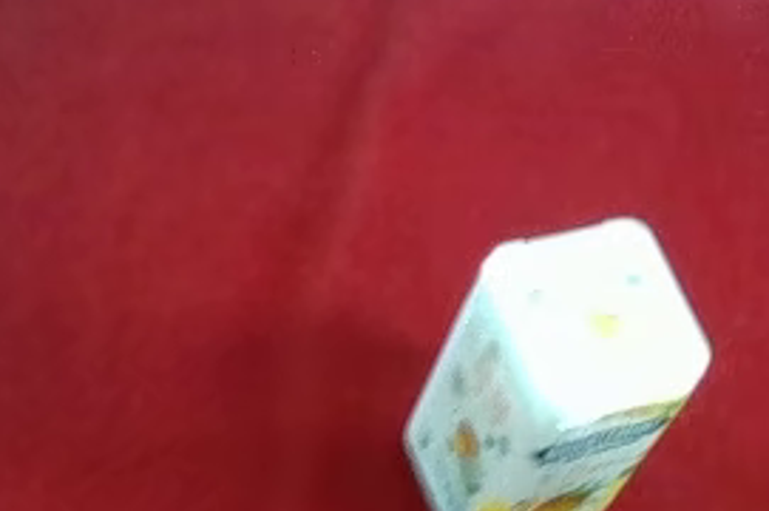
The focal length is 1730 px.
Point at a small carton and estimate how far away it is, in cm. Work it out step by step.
Pixel: (574, 353)
Edge pixels: (455, 320), (641, 456)
Span in pixels = √((641 - 455)² + (456 - 320)²) = 230 px
Actual span ≈ 5.3 cm
Distance = focal length × actual span / span in pixels = 1730 × 5.3 / 230 = 39.9 cm
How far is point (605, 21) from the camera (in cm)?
53.0
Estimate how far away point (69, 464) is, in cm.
41.8
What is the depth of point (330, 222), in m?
0.471
